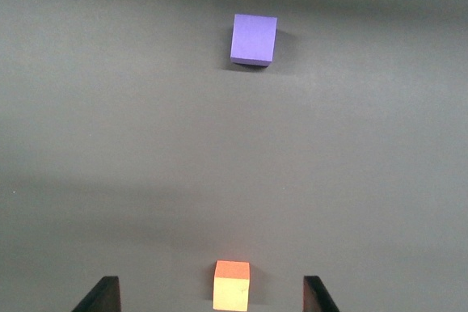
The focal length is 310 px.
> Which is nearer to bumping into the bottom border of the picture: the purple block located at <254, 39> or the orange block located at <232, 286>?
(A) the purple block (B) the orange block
B
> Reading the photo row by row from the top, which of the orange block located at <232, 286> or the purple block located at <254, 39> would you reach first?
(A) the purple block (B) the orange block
A
